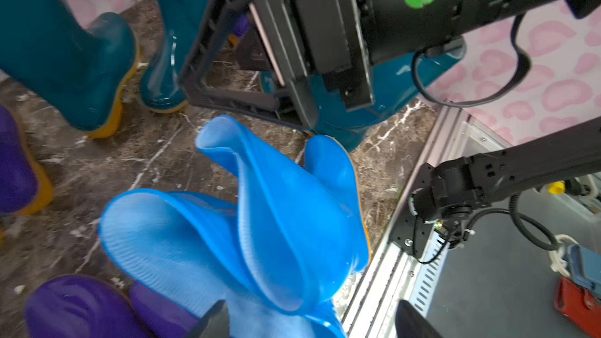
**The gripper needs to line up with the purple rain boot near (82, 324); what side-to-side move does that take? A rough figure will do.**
Just about 278 millimetres left.

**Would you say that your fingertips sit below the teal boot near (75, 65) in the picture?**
Yes.

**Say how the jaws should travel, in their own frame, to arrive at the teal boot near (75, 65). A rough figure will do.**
You'd move 328 millimetres left, 87 millimetres up and 286 millimetres forward.

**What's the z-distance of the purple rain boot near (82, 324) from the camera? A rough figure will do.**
Estimated at 270 millimetres.

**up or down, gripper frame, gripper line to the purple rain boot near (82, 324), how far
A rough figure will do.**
Approximately 176 millimetres down.

